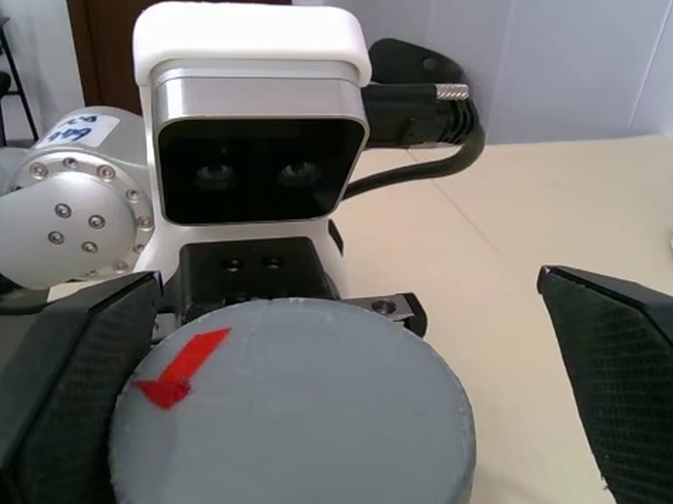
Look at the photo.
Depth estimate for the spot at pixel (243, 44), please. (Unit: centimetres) approximately 10.9 cm
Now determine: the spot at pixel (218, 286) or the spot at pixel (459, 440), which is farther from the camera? the spot at pixel (218, 286)
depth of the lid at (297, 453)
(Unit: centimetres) approximately 6.9 cm
